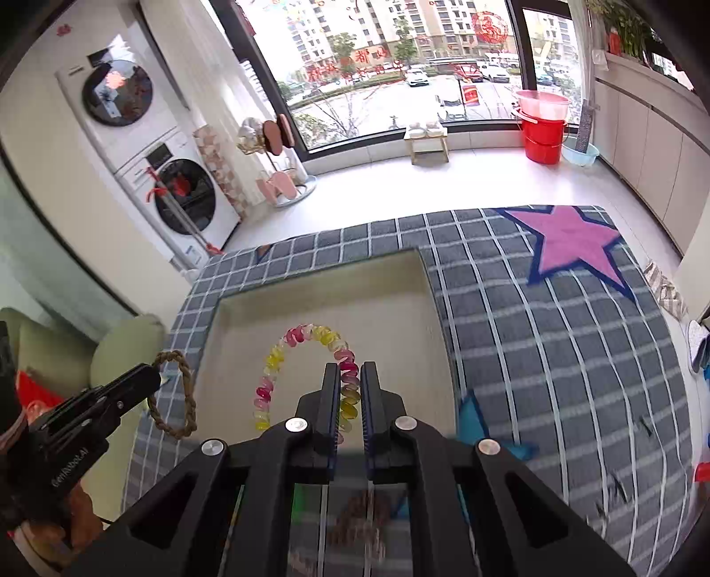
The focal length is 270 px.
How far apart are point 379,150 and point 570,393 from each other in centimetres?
191.6

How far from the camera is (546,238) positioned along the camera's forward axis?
0.934 feet

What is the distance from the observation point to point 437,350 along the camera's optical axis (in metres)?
0.254

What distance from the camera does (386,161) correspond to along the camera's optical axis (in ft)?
5.665

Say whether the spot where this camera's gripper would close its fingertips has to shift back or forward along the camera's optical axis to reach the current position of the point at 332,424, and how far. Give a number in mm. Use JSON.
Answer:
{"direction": "back", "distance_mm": 53}

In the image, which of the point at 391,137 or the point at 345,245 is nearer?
the point at 345,245

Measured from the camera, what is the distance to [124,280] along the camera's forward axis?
78.0 cm

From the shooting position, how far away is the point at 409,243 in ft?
1.176

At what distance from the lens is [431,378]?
0.239m

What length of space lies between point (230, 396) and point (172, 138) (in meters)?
1.688

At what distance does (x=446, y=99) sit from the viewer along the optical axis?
4.489 ft

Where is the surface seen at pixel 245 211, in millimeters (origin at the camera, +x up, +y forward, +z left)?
(677, 1842, 760)

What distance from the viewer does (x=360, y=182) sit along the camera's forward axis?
163.5 cm

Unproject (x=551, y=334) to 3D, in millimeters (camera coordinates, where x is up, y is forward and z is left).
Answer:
(-32, 217, -205)

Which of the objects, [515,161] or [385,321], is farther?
[515,161]

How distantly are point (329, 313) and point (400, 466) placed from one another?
10.50 inches

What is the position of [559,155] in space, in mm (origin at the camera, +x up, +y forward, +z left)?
(948, 1157, -1364)

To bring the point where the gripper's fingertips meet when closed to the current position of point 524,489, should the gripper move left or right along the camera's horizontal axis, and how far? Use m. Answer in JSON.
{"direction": "right", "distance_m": 0.041}

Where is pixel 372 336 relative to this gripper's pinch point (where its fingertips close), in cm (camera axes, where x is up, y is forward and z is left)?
(0.1, 15.8, -2.5)

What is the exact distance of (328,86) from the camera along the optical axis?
1.426 m

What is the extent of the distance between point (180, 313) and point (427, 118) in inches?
73.46

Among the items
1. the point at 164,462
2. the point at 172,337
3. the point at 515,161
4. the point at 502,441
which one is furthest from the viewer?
the point at 515,161

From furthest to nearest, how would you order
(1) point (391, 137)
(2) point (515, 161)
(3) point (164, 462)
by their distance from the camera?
(1) point (391, 137) → (2) point (515, 161) → (3) point (164, 462)

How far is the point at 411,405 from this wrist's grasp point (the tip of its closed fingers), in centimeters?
12.9

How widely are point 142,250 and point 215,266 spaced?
2.265 feet

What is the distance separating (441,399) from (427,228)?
0.781ft

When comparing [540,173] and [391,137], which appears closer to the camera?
[540,173]
